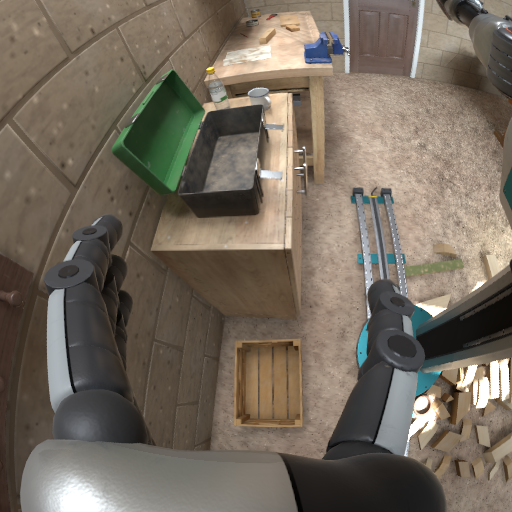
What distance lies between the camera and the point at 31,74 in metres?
0.281

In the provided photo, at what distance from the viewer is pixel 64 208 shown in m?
0.435

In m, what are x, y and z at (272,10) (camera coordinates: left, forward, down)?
(-0.171, 1.885, -2.544)

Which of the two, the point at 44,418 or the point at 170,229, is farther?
the point at 170,229

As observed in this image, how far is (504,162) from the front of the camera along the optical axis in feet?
0.785

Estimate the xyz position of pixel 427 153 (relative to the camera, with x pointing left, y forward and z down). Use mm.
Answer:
(-1398, 1719, -836)

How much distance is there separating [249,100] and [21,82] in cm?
94.8

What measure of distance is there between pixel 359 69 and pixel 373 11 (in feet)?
2.557

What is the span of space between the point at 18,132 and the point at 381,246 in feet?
5.359

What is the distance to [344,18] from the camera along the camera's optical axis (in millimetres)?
1841

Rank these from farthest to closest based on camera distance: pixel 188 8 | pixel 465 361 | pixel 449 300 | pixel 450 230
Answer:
pixel 450 230, pixel 449 300, pixel 188 8, pixel 465 361

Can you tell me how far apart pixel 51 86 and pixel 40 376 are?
57.1 cm

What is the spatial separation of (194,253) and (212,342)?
2.209ft

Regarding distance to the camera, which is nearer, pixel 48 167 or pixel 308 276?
pixel 48 167

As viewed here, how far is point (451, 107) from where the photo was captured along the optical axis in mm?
1964

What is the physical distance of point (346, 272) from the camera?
4.708 feet

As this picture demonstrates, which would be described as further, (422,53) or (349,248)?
(422,53)

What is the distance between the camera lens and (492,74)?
0.211 meters

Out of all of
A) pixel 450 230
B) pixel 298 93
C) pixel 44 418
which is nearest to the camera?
pixel 44 418

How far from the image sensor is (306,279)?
4.818ft

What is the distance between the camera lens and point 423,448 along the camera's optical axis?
906 mm

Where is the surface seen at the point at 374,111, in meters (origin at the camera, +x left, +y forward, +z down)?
(-1.117, 2.052, -1.362)

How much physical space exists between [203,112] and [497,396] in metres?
1.961
